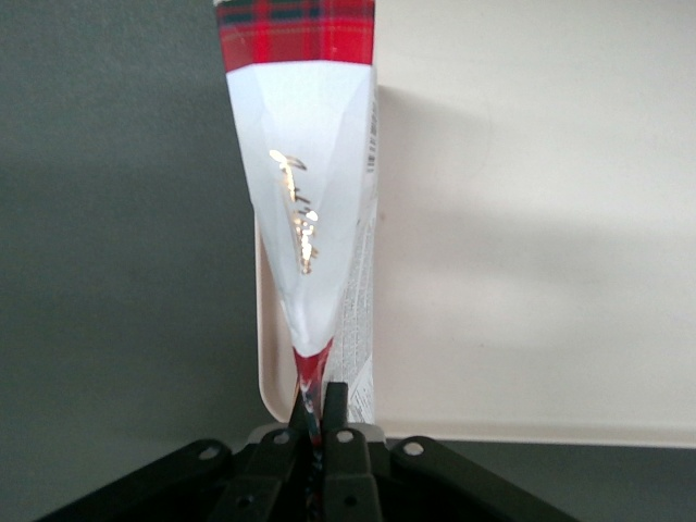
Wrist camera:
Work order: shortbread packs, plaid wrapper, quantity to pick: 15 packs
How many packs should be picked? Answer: 15 packs
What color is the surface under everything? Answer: Dark grey
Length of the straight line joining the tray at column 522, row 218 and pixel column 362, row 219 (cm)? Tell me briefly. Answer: Looks like 13.9 cm.
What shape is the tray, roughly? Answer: Rectangular
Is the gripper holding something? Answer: Yes, a package
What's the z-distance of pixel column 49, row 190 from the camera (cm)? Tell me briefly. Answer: About 23.3 cm.
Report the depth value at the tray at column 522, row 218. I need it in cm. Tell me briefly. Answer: Roughly 23.6 cm.
